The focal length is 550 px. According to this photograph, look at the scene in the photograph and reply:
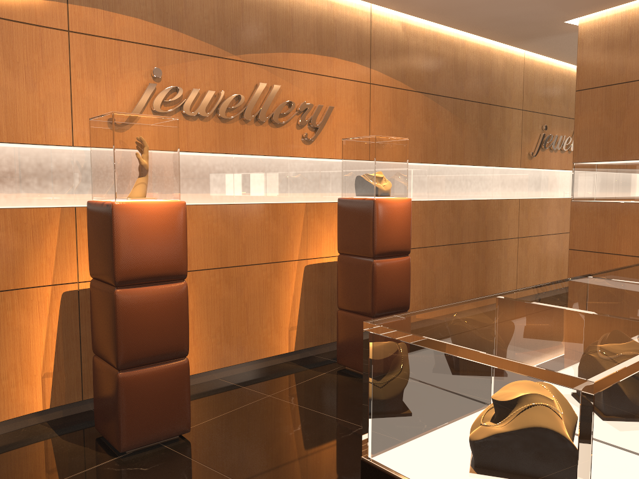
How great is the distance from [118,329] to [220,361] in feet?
4.92

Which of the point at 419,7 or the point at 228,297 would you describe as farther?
the point at 419,7

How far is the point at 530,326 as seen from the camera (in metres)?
1.41

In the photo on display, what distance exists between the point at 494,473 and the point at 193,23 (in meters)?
3.91

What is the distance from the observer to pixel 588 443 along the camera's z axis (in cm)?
102

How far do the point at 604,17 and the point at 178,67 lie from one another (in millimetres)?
4205

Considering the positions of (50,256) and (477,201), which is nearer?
(50,256)

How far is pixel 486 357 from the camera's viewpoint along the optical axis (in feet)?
3.87

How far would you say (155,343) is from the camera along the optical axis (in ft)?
10.8

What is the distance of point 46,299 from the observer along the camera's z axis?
3.64 meters

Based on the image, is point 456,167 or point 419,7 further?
point 456,167

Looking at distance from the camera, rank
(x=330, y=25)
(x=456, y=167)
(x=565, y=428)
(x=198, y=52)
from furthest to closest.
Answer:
(x=456, y=167), (x=330, y=25), (x=198, y=52), (x=565, y=428)

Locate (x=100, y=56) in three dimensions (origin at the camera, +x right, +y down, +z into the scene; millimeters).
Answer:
(-1490, -1244, 3758)

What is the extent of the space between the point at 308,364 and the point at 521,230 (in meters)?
3.89

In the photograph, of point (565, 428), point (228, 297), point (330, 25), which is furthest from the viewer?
point (330, 25)

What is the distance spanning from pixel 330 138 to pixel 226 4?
4.80ft

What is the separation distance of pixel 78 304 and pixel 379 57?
3.58 meters

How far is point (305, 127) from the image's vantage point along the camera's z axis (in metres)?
4.93

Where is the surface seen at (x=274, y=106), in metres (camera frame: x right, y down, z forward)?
(-0.38, -1.13, 4.70)

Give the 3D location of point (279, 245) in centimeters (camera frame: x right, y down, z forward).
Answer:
(-35, 5, 483)

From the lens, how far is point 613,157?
5458mm

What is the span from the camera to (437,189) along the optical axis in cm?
618

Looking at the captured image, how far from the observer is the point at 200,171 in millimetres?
4304
